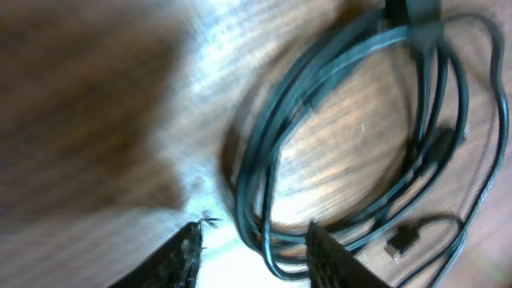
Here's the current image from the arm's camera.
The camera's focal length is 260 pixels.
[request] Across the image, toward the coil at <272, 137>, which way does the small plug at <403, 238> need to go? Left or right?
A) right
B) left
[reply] B
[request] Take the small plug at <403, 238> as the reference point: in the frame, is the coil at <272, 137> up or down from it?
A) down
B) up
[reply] B
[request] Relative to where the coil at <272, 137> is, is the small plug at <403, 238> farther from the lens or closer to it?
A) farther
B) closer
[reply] A
